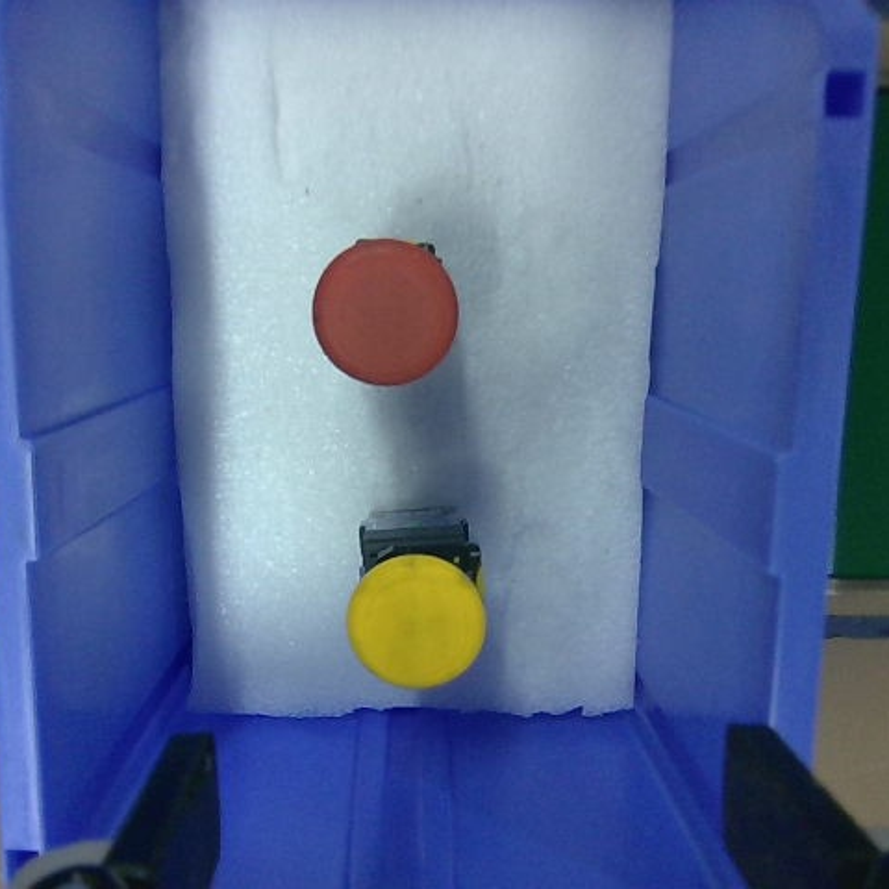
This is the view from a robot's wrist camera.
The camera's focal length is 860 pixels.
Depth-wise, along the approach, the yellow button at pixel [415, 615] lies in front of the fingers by 2.9 in.
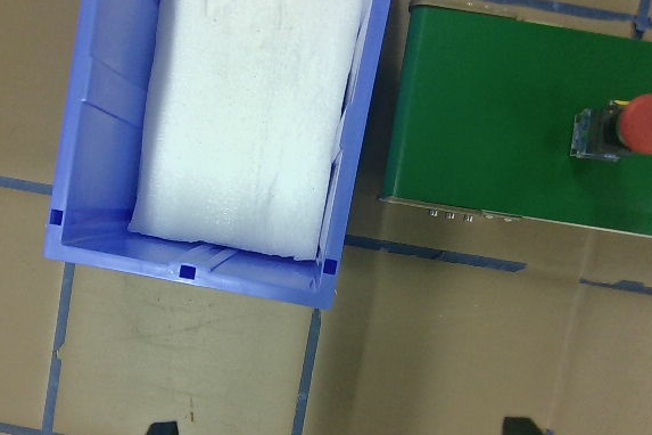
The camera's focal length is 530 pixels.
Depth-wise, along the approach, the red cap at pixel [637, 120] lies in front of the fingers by 7.6 in.
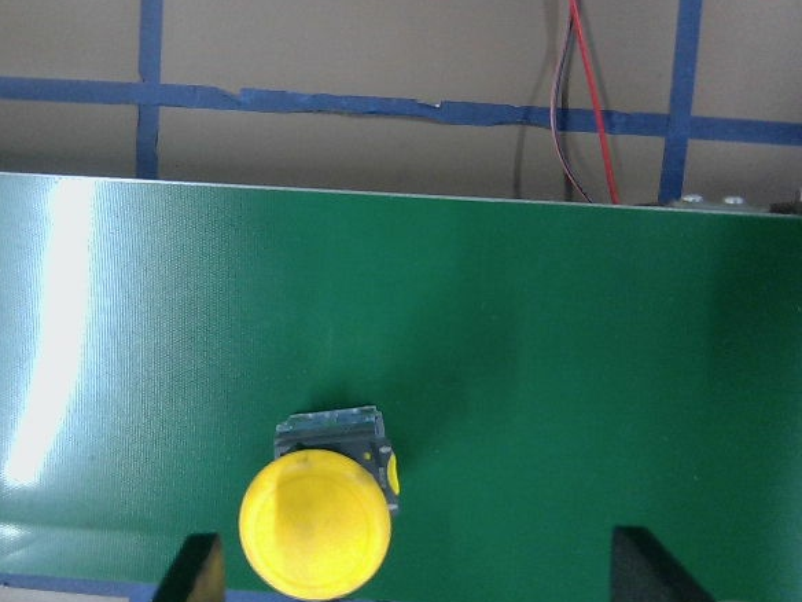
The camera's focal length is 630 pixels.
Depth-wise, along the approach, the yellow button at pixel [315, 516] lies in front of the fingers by 0.3 in.
